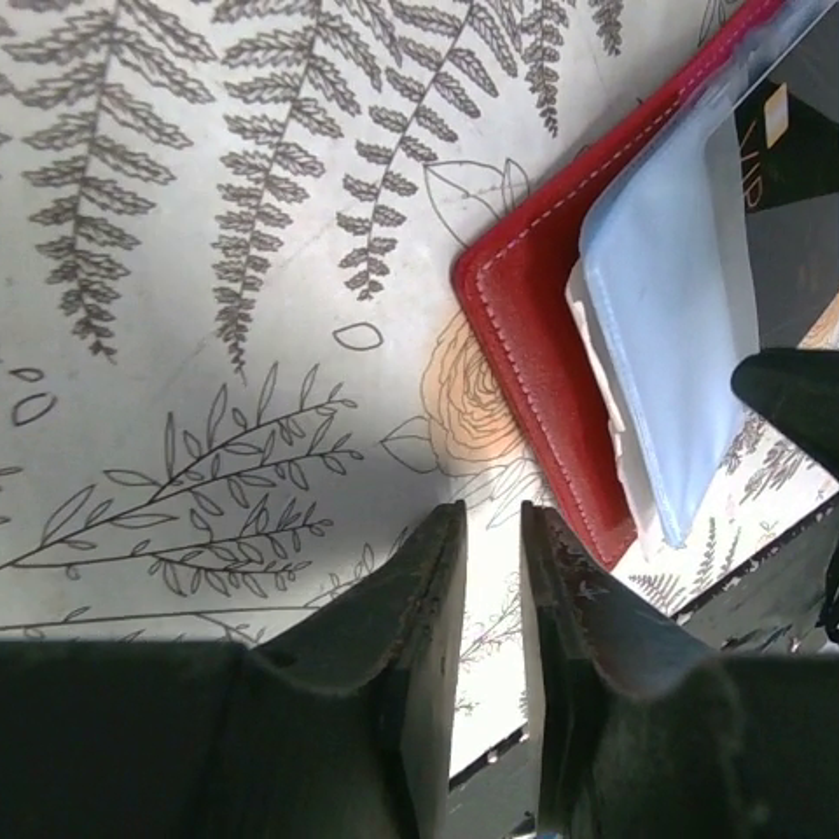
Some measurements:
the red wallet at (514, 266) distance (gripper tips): 0.050 m
